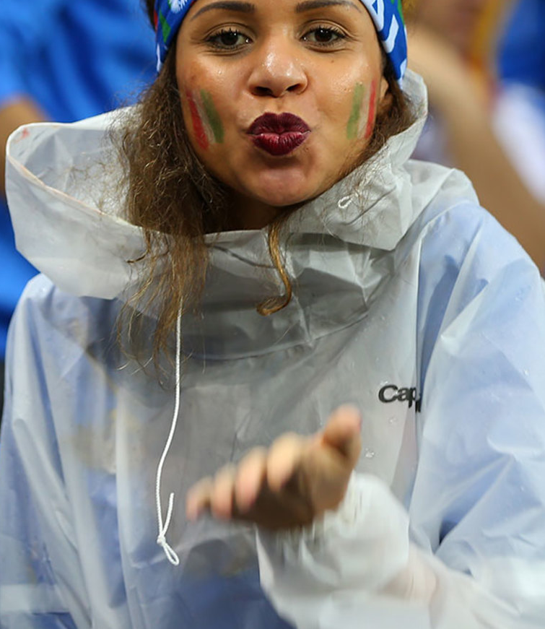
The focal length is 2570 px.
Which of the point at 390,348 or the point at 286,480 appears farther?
the point at 390,348

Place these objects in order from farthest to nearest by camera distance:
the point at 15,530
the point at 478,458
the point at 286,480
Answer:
the point at 15,530
the point at 478,458
the point at 286,480

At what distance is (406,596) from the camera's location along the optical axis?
2445 mm

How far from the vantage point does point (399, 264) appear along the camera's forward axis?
2.97 metres

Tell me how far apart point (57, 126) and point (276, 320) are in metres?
0.46

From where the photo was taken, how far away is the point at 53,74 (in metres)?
5.19

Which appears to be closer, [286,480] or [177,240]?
[286,480]

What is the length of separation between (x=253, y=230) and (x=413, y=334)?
22cm

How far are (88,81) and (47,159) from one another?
1906 millimetres

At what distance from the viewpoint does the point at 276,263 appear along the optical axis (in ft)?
9.44

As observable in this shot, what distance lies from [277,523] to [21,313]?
3.36 feet

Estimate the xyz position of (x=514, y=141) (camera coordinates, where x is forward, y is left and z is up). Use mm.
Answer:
(7274, -684, 488)

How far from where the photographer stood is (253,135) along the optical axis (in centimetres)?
287

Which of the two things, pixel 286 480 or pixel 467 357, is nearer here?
pixel 286 480

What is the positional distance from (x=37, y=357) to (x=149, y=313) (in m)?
0.28

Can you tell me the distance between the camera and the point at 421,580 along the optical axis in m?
2.46

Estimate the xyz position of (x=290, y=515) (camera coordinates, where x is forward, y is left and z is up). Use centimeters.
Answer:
(234, -2, -18)

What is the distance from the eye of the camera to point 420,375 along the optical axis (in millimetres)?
2912

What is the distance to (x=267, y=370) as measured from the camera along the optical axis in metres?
3.05

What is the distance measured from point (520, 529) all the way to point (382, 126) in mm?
695

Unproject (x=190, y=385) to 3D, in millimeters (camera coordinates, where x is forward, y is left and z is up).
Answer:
(3083, 98, -86)

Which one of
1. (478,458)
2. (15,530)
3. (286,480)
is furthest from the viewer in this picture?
(15,530)

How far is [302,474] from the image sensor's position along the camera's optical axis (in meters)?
2.27
